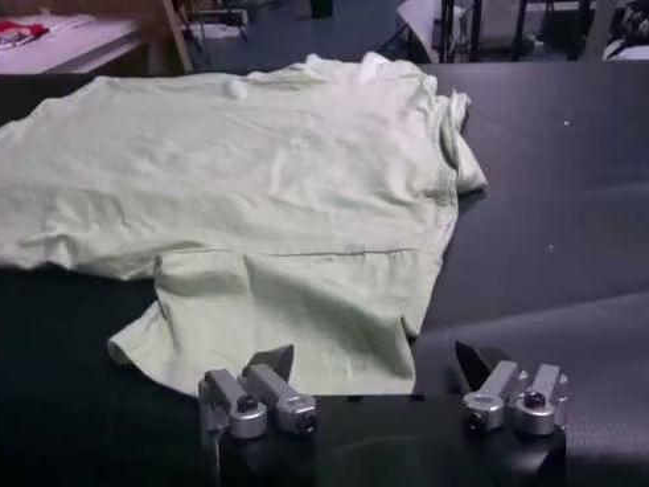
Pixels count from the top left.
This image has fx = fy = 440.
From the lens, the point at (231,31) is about 4370mm away.
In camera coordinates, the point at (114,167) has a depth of 450mm.
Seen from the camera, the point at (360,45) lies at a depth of 3724mm.
